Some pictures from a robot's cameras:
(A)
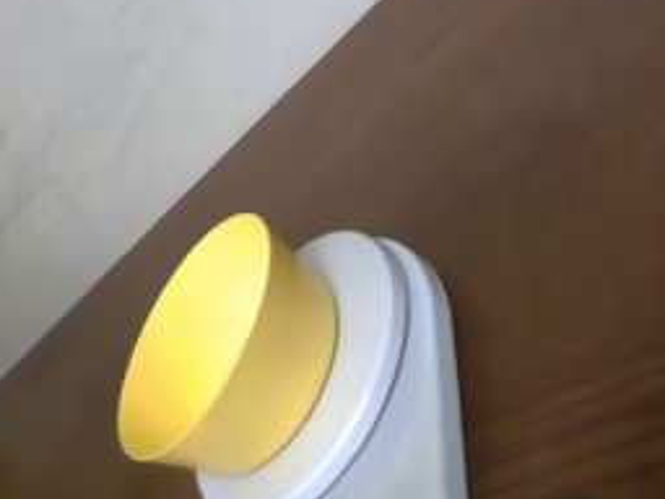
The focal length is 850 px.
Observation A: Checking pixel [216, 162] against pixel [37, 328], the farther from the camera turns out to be pixel [37, 328].
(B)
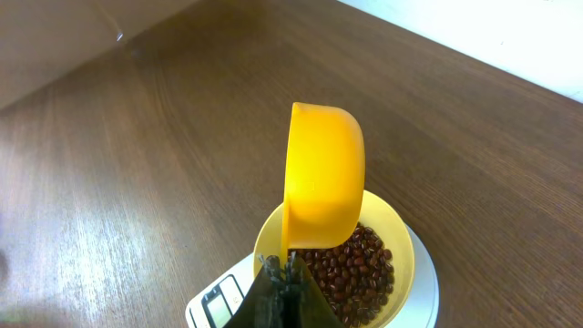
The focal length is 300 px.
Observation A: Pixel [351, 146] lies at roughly 55 centimeters from the camera.
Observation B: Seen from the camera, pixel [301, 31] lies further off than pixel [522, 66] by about 21 centimeters.
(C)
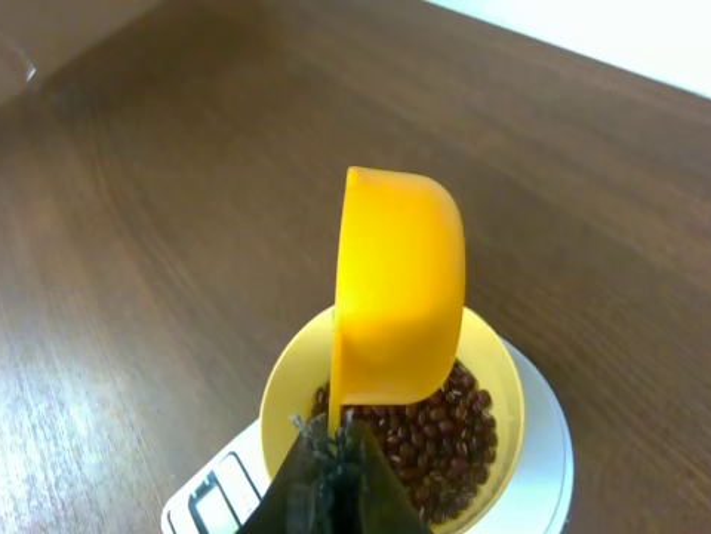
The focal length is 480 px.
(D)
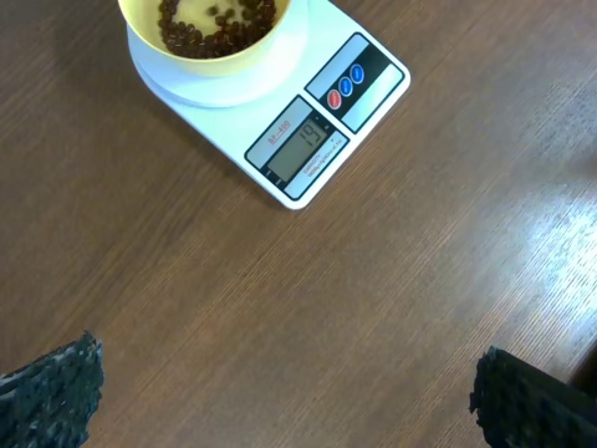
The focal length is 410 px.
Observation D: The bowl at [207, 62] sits 26 centimeters from the camera.
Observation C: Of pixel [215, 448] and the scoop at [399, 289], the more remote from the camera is pixel [215, 448].
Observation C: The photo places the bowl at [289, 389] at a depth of 24 centimeters.
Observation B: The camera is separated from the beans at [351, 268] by 24 centimeters.
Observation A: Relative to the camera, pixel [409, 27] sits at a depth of 57 centimeters.
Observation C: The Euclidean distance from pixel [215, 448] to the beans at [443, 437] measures 16 centimeters.
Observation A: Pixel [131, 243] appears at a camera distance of 82 centimeters.
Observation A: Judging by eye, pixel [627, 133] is 36 centimeters from the camera.
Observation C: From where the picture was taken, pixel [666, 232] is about 32 centimeters away.
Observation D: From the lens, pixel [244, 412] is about 31 centimeters away.
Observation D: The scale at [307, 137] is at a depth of 32 centimeters.
